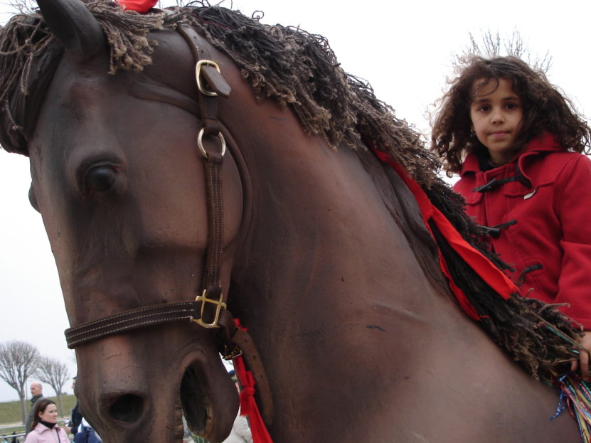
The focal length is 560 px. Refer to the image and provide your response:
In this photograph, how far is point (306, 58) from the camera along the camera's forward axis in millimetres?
1899

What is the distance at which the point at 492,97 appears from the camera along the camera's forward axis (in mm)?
2746

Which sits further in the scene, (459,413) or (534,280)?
(534,280)

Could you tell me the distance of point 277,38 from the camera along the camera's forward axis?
188 cm

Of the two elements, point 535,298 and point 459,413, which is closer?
point 459,413

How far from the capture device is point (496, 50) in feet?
31.8

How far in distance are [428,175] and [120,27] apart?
1173mm

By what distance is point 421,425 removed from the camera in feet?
5.28

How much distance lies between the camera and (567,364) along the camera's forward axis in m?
2.00

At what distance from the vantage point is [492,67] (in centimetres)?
274

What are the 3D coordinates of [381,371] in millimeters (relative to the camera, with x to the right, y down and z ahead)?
(257, 447, 1670)

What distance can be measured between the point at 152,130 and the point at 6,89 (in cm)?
47

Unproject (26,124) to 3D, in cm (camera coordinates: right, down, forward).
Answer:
(-77, -28, 166)

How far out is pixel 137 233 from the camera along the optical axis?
59.2 inches

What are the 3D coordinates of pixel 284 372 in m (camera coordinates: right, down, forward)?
(-0.03, 0.45, 1.68)

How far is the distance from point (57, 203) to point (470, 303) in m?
1.38

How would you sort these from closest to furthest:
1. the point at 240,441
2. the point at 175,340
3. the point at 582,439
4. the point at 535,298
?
the point at 175,340 < the point at 582,439 < the point at 535,298 < the point at 240,441

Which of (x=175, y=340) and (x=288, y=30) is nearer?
(x=175, y=340)

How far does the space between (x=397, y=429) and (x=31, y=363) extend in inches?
1917

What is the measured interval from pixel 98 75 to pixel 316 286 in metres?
0.88

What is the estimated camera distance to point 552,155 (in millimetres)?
2467

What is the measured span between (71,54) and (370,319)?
115 centimetres

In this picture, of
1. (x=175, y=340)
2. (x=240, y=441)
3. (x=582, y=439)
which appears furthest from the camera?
(x=240, y=441)
